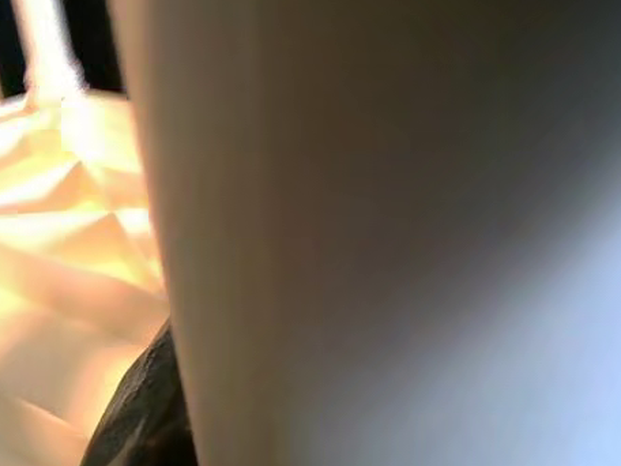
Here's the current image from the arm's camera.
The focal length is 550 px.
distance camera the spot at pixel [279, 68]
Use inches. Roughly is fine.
2 inches
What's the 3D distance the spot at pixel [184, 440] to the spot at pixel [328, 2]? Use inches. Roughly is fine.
2 inches
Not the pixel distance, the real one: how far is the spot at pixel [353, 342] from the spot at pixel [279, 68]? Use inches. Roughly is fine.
1 inch
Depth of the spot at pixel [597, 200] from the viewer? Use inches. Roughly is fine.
2 inches
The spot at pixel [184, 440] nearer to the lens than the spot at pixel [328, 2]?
nope
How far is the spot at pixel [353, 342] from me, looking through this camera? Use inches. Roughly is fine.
2 inches
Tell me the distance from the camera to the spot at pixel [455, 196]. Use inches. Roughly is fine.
2 inches
